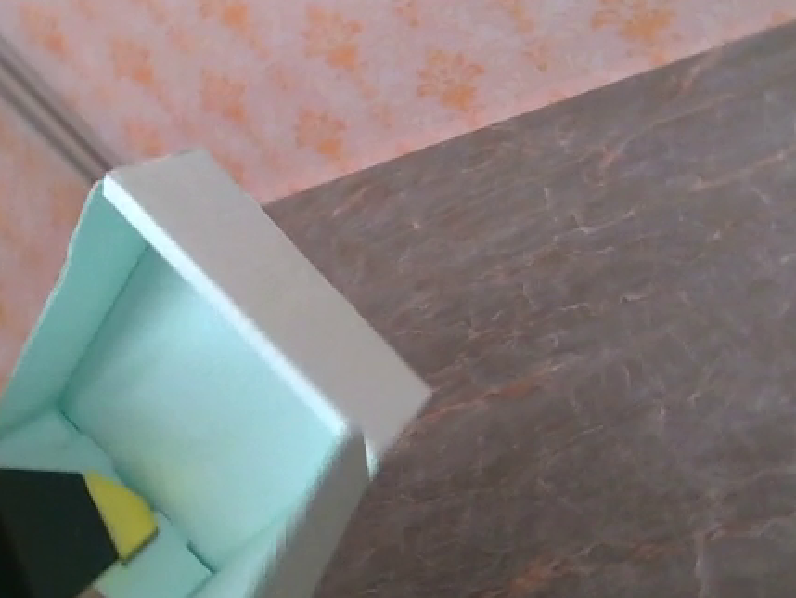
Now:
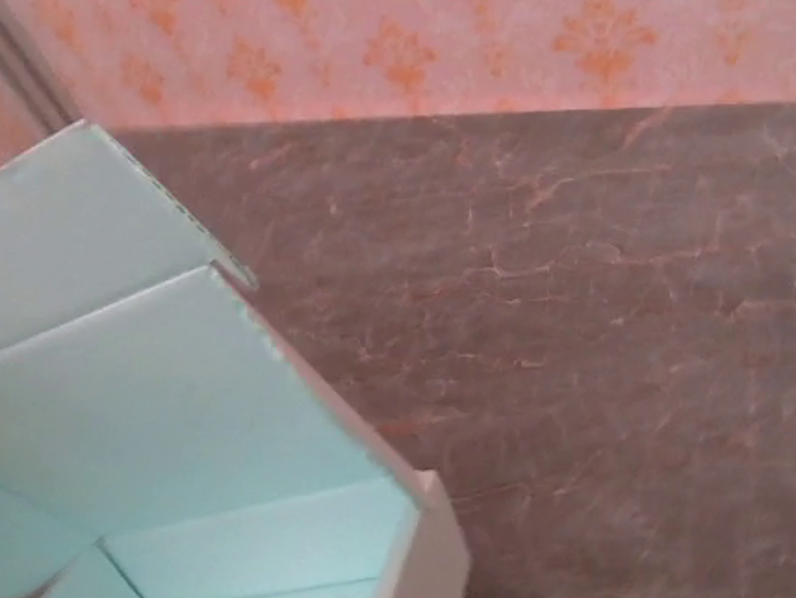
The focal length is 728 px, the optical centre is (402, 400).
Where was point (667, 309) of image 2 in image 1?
[762, 212]
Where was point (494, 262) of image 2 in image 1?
[579, 223]
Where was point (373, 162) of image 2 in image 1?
[445, 178]
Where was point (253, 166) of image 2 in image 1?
[335, 214]
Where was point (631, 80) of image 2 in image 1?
[675, 34]
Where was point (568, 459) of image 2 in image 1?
[695, 366]
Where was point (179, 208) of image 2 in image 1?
moved
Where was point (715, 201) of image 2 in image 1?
[787, 108]
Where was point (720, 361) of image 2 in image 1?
out of view
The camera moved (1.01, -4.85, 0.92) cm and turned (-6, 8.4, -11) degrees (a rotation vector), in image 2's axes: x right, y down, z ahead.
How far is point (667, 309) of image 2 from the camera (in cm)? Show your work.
In image 1: (762, 212)
Lens distortion: small
Without the rotation = (762, 212) rotated by (6, -8.4, 11) degrees = (680, 204)
Shift in y = 204 - 309 = -105 px
Pixels from centre = 204 - 400 = -196 px
Depth = (focal length * move down - pixels from centre * move ahead) / shift = (728 * (-4.85) - (-196) * 0.92) / (-105) = (-3530.8 - (-180.32)) / (-105) = -3350.48 / (-105) = 31.9 cm
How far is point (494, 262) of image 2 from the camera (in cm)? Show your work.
In image 1: (579, 223)
Lens distortion: small
Without the rotation = (579, 223) rotated by (6, -8.4, 11) degrees = (511, 174)
Shift in y = 174 - 262 = -88 px
Pixels from centre = 174 - 400 = -226 px
Depth = (focal length * move down - pixels from centre * move ahead) / shift = (728 * (-4.85) - (-226) * 0.92) / (-88) = (-3530.8 - (-207.92)) / (-88) = -3322.88 / (-88) = 37.8 cm
